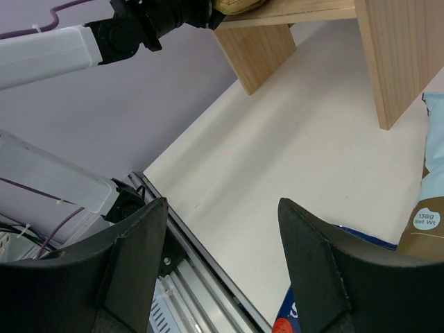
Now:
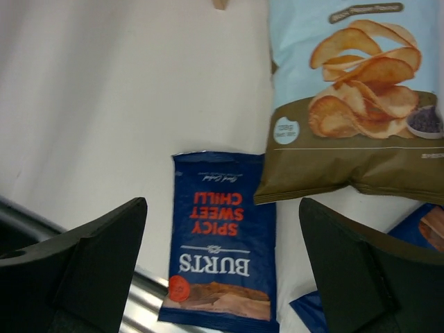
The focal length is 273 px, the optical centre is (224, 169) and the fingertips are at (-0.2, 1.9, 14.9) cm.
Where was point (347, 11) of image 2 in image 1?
out of view
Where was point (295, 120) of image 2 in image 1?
[437, 211]
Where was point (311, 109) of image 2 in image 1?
out of view
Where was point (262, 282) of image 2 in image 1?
out of view
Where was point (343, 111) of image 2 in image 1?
out of view
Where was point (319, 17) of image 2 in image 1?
out of view
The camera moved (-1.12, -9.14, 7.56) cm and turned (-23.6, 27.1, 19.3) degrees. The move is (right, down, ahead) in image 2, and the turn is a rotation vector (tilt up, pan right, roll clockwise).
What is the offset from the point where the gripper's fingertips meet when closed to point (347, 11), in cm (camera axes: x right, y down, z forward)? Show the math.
Same point in image 1: out of view, so can't triangulate
Depth ≈ 24.4 cm
Right of the camera ≈ 11.2 cm
Down from the camera ≈ -14.4 cm
From the fingertips = (right, down, depth) - fingertips = (11.2, -14.4, 24.4) - (-0.2, 1.9, 14.9) = (11.4, -16.3, 9.5) cm
Between the fingers? no
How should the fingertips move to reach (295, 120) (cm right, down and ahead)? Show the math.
Same point in image 1: (437, 211)
Lens distortion: small
Without the rotation = (437, 211) rotated by (23.6, -27.1, -19.3) degrees = (268, 56)
Parallax in y = 56 - 120 = -64 px
Pixels from centre = 56 - 169 = -113 px
Depth = (focal length × move down - pixels from centre × move ahead) / parallax = (273 × (-9.14) - (-113) × 7.56) / (-64) = (-2495.22 - (-854.28)) / (-64) = -1640.94 / (-64) = 25.6 cm
Right of the camera = (x - centre x) × depth / focal length = (295 - 224) × 25.6 / 273 = 6.7 cm
Down from the camera = (y - centre y) × depth / focal length = (120 - 169) × 25.6 / 273 = -4.6 cm
From the fingertips = (right, down, depth) - fingertips = (6.7, -4.6, 25.6) - (-0.2, 1.9, 14.9) = (6.9, -6.5, 10.7) cm
Between the fingers? no
